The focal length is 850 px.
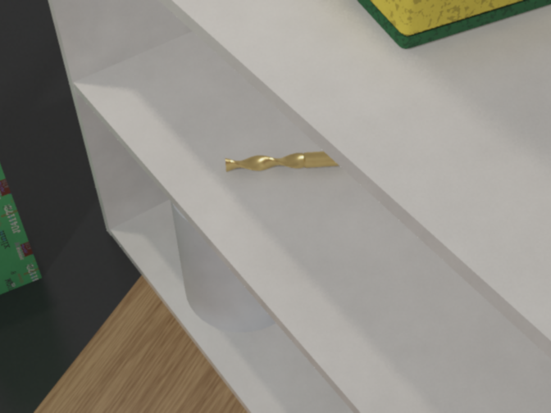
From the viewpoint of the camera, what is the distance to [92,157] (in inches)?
25.16

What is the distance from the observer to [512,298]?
0.27 m

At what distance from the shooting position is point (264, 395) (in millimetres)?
596

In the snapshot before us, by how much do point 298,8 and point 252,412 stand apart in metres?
0.32

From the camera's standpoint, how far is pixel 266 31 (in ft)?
1.18

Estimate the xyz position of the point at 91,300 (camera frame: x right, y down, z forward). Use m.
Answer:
(-0.144, 0.074, 0.663)

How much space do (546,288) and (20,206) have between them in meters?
0.56

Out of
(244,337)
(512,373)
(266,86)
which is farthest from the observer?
(244,337)

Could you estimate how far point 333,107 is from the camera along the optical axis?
0.33 meters

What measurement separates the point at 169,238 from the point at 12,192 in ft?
0.52

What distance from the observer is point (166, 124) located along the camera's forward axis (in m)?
0.55

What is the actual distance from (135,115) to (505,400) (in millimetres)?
295

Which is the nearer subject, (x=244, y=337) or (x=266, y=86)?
(x=266, y=86)

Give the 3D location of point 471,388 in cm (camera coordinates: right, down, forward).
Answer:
(9.7, 9.0, 42.0)

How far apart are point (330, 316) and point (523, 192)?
0.582 feet

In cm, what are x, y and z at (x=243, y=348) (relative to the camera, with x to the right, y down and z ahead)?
(-2.3, 10.4, 62.2)

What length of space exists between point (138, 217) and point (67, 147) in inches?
4.79

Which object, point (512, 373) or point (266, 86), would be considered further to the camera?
point (512, 373)

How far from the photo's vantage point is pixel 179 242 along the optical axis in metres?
0.59

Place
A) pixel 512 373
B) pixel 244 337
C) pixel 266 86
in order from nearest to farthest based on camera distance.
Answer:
pixel 266 86
pixel 512 373
pixel 244 337

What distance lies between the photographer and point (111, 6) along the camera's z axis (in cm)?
56.5

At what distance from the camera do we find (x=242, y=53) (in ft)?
1.15
